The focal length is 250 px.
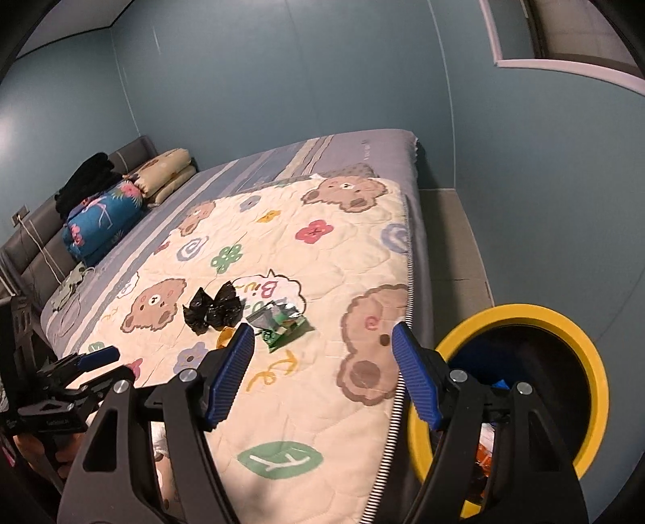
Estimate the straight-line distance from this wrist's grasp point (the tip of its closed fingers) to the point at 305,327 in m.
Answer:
0.244

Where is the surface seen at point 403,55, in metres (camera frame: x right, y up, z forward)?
(0.479, 1.239, 1.045)

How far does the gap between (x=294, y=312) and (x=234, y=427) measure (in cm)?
20.3

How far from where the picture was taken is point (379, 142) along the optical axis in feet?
3.707

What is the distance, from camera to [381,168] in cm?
84.5

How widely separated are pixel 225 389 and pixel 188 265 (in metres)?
0.636

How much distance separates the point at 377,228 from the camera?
499mm

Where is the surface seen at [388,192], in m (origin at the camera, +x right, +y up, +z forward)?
(0.168, 0.179, 0.613)

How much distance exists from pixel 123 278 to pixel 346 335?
99.5 cm

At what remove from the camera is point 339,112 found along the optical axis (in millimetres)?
1418

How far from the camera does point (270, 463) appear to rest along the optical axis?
0.211 meters

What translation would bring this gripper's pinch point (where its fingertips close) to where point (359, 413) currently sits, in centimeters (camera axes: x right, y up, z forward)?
(3.9, -13.7, 11.2)

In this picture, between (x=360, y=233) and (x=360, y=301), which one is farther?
(x=360, y=233)

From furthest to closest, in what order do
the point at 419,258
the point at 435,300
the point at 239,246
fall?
the point at 435,300
the point at 239,246
the point at 419,258

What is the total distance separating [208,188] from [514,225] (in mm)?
1555

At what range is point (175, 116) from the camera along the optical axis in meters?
1.615

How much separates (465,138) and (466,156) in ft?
0.342

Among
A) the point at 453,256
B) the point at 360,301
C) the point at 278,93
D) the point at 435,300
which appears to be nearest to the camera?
the point at 360,301

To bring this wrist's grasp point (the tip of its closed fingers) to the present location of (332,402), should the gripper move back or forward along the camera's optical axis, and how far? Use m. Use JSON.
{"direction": "forward", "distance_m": 0.131}

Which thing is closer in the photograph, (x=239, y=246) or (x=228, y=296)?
(x=228, y=296)

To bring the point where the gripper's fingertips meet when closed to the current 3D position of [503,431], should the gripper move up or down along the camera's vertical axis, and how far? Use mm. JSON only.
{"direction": "down", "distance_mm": 24}

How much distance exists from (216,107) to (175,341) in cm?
184.3

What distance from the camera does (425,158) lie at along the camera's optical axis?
58.04 inches

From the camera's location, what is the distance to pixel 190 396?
67mm

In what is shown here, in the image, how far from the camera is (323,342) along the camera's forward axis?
1.098ft

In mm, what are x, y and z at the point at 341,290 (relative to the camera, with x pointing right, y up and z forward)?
(28, -47, 399)

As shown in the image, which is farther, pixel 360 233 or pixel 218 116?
pixel 218 116
